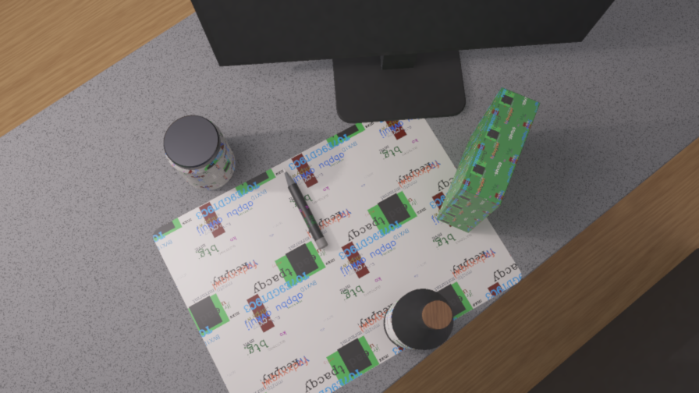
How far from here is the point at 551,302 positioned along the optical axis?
1638 mm

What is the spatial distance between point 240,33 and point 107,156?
12.98 inches

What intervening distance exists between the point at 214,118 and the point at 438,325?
56.2 cm

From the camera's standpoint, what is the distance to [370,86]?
1.02m

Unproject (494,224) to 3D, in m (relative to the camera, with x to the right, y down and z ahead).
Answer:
(0.235, 0.046, 0.974)

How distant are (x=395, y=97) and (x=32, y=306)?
67.0 centimetres

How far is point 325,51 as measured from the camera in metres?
0.92

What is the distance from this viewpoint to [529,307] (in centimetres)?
163.3

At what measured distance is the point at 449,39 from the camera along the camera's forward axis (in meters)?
0.92

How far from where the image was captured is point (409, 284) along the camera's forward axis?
3.113 feet

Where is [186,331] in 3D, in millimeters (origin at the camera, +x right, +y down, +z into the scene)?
(-253, 208, 927)

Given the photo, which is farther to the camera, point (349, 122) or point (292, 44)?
point (349, 122)

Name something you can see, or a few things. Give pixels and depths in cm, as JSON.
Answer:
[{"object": "bottle", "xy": [419, 320], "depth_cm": 68.5}, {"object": "box", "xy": [488, 161], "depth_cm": 78.7}, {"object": "marker", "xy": [306, 212], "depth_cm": 95.7}, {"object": "monitor", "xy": [392, 37], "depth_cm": 89.8}]

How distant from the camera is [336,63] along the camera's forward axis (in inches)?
40.43

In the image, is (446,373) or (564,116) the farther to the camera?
(446,373)

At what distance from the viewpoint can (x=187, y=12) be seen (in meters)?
1.83

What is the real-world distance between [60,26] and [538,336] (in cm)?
166.1

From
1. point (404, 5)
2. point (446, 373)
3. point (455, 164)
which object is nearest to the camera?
point (404, 5)
